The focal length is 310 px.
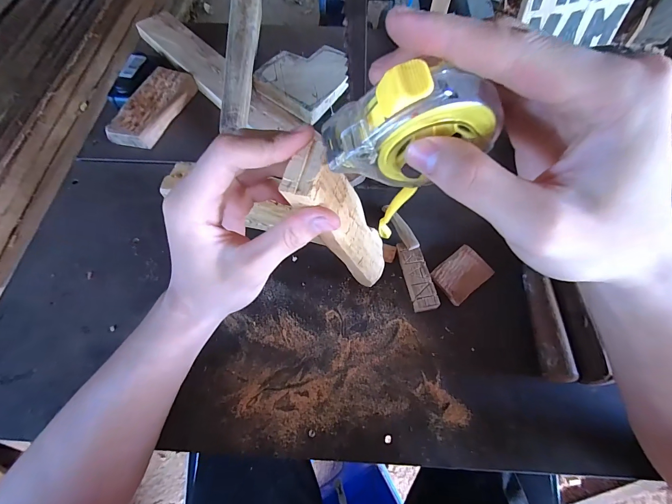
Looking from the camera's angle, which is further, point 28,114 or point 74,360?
point 28,114

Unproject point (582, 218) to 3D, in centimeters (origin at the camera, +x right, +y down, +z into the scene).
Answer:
(9.3, -1.3, 11.7)

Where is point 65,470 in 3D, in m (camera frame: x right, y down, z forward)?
(-0.182, 0.147, 0.208)

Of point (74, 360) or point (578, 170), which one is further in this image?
point (74, 360)

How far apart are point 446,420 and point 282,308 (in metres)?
0.189

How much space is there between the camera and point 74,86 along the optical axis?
3.630 feet

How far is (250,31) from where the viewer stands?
1.464 feet

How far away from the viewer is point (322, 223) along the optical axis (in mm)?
161

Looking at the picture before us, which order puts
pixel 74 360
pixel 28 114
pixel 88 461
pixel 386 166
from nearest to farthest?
pixel 386 166, pixel 88 461, pixel 74 360, pixel 28 114

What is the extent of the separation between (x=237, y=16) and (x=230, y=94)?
185mm

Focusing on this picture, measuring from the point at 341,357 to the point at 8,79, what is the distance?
1351 millimetres

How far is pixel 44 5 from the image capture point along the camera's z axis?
1.052 m

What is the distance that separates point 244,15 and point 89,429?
0.538 m

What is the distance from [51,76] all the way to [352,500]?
4.935ft

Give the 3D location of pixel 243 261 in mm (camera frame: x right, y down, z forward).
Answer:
(-52, 5, 172)

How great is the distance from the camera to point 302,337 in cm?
31.5

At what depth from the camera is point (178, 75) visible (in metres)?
0.445

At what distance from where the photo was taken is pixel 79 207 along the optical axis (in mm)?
365

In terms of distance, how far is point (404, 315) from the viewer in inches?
12.80

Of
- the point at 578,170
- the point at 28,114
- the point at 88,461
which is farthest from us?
the point at 28,114

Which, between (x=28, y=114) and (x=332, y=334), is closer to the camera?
(x=332, y=334)

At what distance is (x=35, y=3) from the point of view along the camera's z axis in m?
1.028

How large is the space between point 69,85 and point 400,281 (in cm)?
140.9
